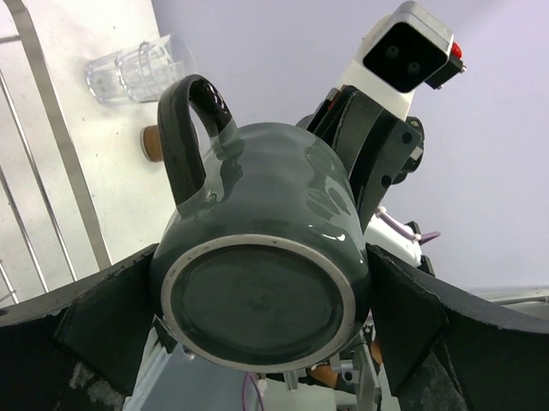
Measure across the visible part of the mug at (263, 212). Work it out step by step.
Real span ≈ 10.6 cm
Edge pixels: (255, 371), (268, 123)
Span in the image = √((268 − 255)² + (371 − 123)²) = 248 px
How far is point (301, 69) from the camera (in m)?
0.795
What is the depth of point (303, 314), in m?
0.115
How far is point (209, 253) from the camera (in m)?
0.106
